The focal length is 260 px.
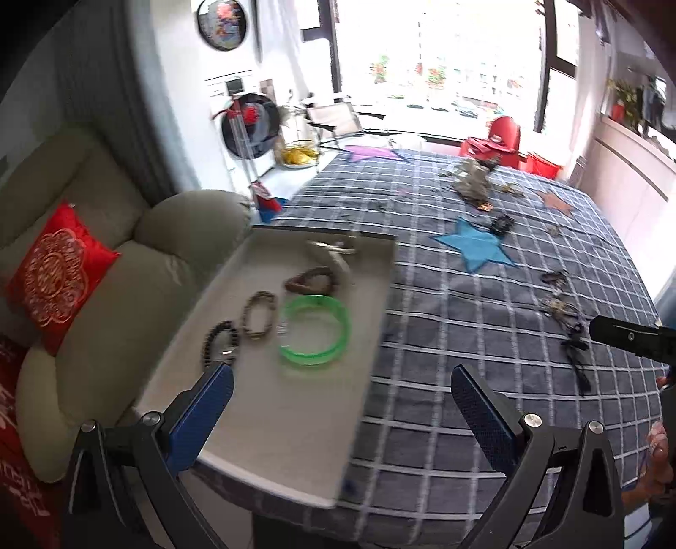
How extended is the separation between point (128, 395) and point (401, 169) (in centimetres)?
78.3

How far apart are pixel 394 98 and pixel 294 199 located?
77.58 inches

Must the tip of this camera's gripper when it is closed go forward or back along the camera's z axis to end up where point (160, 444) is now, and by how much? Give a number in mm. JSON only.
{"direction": "back", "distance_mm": 76}

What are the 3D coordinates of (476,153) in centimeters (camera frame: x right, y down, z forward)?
(90.1, -90.3, 139.0)

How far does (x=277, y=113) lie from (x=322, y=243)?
174.1 centimetres

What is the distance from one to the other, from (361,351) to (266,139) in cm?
190.8

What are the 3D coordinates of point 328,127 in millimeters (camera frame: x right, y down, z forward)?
(-69, -941, 1307)

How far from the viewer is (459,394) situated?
9.7 cm

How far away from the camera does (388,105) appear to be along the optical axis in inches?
70.20

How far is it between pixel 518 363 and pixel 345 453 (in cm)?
19.1

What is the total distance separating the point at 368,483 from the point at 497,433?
0.492ft

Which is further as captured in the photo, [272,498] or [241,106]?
[241,106]

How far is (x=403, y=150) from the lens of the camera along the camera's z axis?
0.617 m

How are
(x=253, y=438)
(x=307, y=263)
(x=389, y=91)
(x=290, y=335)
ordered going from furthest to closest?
(x=389, y=91) → (x=307, y=263) → (x=290, y=335) → (x=253, y=438)

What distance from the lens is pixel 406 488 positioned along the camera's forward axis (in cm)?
15.8

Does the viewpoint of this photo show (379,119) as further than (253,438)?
Yes

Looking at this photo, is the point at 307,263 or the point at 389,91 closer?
the point at 307,263

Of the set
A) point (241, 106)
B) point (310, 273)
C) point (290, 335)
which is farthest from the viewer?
point (241, 106)

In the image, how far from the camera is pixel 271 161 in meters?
1.913

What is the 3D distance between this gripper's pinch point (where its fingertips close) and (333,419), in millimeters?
106

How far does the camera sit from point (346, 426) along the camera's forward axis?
0.198m

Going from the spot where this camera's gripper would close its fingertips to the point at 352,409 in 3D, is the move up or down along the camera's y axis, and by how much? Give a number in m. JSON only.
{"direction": "down", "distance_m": 0.069}

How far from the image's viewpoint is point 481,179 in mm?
407

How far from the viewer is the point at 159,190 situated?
783 millimetres

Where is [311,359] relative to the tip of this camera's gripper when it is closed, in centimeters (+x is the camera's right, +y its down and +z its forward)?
(-2.6, 2.9, 10.1)

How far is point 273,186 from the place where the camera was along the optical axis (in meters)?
1.729

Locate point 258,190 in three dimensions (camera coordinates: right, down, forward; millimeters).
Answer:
(-447, -537, 1302)
